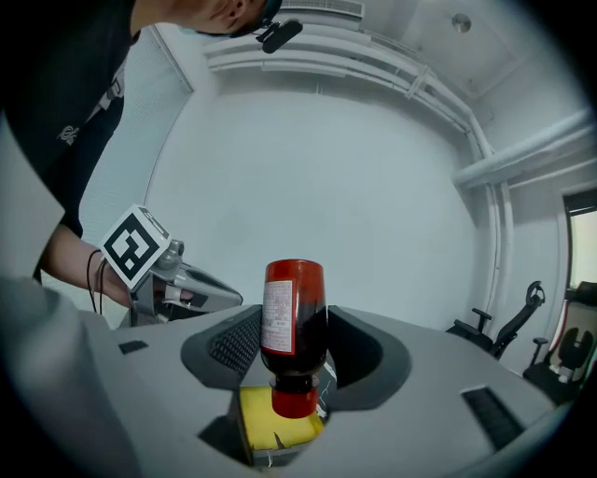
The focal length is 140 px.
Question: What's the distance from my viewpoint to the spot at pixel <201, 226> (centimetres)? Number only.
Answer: 86.4

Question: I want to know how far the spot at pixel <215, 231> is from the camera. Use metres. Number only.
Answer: 0.876

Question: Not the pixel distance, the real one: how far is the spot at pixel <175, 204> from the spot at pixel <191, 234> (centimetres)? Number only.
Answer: 26.4

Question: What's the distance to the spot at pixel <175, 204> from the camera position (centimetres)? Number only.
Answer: 81.9

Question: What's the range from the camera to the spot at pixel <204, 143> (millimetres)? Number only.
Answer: 946

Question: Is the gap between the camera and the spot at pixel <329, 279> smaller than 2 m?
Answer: yes

